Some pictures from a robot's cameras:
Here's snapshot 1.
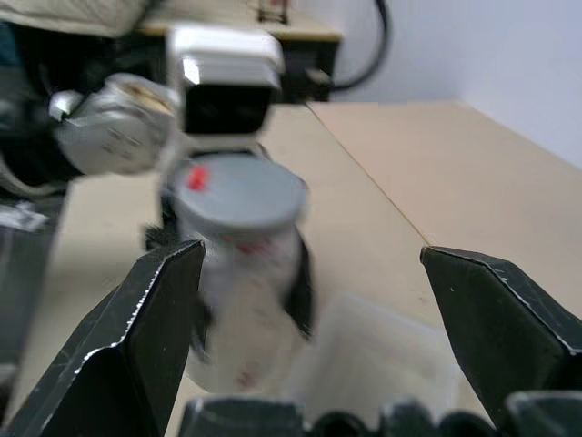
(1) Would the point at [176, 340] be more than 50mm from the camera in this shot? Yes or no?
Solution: Yes
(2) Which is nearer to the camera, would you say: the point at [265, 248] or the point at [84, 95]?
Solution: The point at [265, 248]
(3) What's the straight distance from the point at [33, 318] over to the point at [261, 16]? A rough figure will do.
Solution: 1197mm
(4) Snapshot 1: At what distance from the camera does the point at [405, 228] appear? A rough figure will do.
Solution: 431mm
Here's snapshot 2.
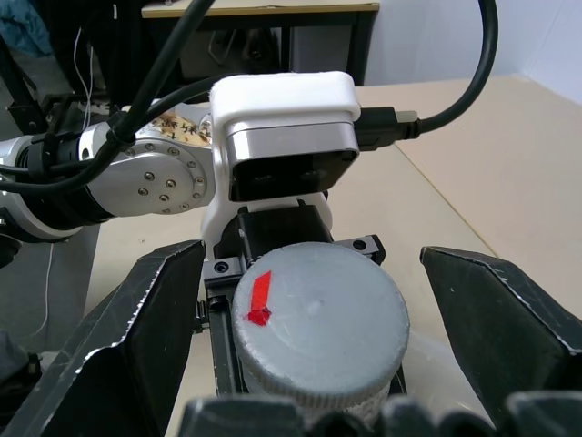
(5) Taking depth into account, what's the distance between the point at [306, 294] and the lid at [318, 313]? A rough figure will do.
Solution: 7mm
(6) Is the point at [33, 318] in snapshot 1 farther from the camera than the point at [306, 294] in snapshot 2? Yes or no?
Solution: Yes
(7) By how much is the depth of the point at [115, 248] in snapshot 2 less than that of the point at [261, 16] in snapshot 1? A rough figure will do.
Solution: 851mm
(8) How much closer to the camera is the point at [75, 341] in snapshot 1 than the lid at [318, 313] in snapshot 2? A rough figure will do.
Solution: 36mm
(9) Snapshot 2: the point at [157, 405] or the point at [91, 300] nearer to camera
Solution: The point at [157, 405]
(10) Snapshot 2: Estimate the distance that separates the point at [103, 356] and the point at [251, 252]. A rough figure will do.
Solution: 79mm
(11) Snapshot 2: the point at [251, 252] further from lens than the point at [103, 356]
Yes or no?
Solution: Yes
